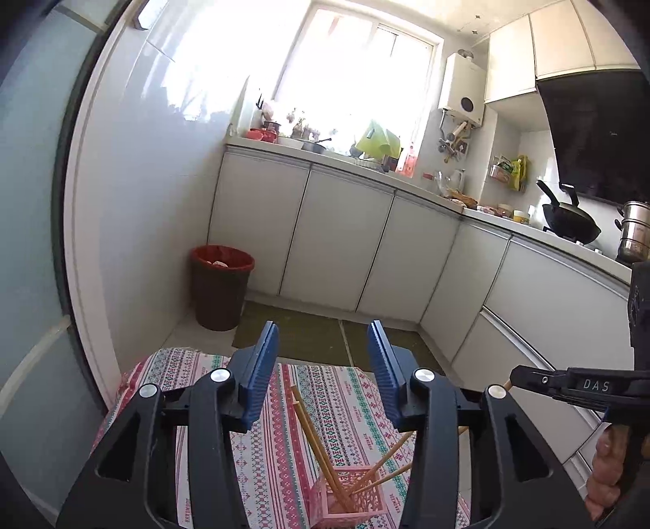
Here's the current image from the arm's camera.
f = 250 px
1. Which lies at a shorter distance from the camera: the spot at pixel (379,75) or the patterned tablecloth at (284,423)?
The patterned tablecloth at (284,423)
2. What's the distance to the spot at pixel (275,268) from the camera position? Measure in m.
Approximately 1.165m
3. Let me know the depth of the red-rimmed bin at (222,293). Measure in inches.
Approximately 35.2in
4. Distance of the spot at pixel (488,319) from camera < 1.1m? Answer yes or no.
Yes
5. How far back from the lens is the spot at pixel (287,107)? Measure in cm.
Approximately 141.8cm
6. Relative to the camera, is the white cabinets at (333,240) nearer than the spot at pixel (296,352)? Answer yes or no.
No
